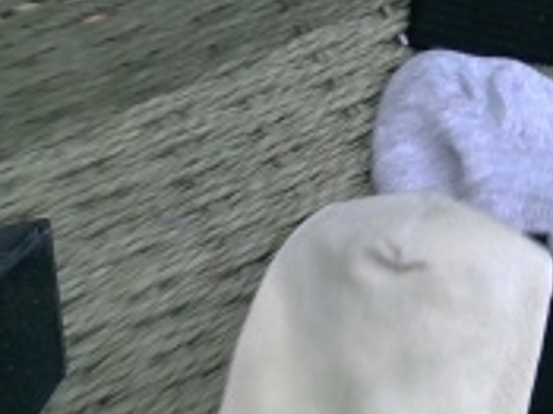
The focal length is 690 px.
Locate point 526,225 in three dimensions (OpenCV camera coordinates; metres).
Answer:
(0.067, 0.005, 0.179)

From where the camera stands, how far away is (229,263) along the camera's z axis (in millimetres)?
200

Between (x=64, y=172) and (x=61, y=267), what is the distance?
0.028m

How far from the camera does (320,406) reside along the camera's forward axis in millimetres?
172

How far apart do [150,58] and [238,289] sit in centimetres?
7.7

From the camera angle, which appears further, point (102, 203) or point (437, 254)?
point (102, 203)

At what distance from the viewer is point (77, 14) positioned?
221 mm

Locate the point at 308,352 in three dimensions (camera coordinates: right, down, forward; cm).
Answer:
(0.8, 3.8, 17.8)

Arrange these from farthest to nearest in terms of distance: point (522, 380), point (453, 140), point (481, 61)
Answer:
point (481, 61), point (453, 140), point (522, 380)

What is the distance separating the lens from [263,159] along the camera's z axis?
209 mm

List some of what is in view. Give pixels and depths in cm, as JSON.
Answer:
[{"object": "cream sock", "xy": [377, 393], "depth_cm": 16.8}]

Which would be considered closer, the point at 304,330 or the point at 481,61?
the point at 304,330

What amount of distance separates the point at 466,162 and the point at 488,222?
19 mm

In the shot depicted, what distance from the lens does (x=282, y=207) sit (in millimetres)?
205

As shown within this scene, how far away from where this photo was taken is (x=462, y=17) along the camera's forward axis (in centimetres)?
21.4

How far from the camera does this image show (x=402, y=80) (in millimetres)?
203

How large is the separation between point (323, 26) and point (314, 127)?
0.113ft

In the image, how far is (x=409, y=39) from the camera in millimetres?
218
